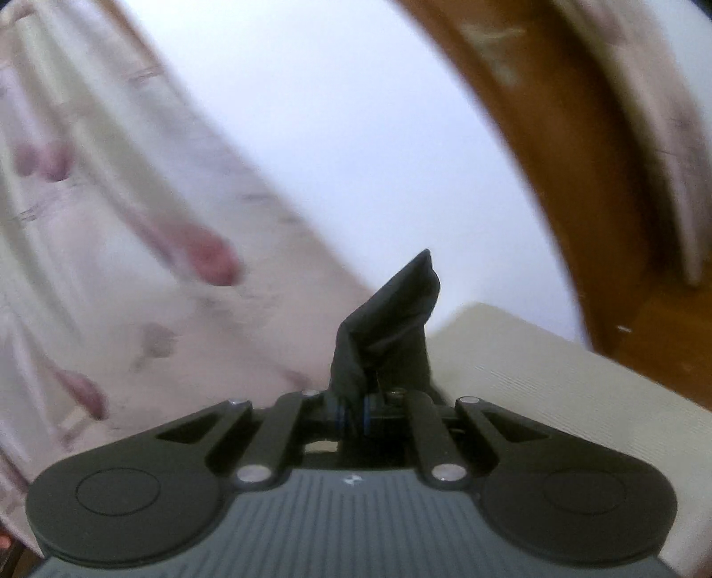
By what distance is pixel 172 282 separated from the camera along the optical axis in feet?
1.891

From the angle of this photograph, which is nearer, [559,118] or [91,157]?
[91,157]

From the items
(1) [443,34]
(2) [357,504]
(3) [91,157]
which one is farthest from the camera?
(1) [443,34]

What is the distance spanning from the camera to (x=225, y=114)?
0.533 metres

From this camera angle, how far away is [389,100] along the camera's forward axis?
1.922ft

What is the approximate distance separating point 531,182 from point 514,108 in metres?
0.184

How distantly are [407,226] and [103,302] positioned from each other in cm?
64.4

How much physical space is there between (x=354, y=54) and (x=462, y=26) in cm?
28.9

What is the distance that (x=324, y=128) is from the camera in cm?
58.0

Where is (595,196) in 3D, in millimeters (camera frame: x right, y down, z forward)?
(667, -285, 699)

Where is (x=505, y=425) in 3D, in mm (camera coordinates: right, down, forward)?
(39, 32, 74)

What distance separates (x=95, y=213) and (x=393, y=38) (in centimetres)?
71.9

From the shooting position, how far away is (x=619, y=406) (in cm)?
25.5

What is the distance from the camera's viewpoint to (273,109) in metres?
0.554

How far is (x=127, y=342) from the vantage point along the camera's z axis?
56.3 centimetres

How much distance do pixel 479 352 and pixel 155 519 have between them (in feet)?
1.743

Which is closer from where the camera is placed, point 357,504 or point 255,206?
point 357,504

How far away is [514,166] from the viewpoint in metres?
0.649

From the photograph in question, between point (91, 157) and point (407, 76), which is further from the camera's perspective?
point (407, 76)

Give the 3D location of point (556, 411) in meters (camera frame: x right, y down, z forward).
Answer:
(0.236, 0.129, 0.315)

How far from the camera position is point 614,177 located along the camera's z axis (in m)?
0.698

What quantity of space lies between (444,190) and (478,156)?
11.8cm

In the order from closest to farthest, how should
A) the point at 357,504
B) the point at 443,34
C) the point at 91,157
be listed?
the point at 357,504
the point at 91,157
the point at 443,34
